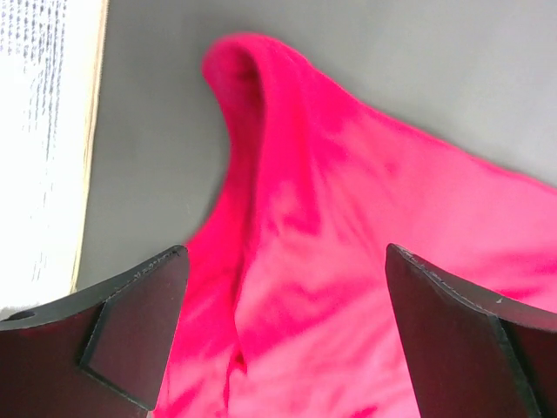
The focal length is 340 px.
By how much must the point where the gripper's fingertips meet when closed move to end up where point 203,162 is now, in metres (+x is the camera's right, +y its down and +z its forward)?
(-0.048, -0.047, 0.050)

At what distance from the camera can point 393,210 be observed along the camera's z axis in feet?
0.83

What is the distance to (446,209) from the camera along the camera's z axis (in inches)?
10.59

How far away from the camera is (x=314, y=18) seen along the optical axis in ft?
0.63

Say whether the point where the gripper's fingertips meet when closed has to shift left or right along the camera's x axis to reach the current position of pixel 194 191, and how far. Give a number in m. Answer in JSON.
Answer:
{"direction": "left", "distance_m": 0.054}

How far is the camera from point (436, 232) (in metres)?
0.27

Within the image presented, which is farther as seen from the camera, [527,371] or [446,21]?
[446,21]

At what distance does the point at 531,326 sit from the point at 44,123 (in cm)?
20.4

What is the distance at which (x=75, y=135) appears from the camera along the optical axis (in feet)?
0.56

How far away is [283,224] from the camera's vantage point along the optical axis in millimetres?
229

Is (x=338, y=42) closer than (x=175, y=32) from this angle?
No

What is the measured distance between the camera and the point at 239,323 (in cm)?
24.4

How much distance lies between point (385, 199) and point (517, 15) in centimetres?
15.5

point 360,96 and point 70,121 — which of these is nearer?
point 70,121

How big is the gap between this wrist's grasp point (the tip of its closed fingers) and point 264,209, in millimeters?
75

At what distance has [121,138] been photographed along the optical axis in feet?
0.59

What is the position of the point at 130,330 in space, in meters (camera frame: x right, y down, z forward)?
(-0.043, 0.034, 0.096)

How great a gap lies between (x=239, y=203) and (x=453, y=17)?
0.602 ft

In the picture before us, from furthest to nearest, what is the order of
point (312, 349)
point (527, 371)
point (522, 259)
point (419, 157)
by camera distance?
point (522, 259) > point (312, 349) > point (419, 157) > point (527, 371)

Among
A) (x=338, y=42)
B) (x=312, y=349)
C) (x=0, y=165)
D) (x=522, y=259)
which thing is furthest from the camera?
(x=522, y=259)

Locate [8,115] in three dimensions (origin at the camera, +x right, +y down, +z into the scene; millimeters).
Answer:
(-131, -45, 160)

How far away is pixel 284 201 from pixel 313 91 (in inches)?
2.79

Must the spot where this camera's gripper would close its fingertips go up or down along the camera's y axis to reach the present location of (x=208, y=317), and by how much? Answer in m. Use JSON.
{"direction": "down", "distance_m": 0.055}

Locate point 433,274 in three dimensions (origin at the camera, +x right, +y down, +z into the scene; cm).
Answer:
(4.7, 2.0, 10.5)

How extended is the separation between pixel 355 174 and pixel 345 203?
2.1 cm

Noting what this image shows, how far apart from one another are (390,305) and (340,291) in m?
0.05

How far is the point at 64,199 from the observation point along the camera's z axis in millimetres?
180
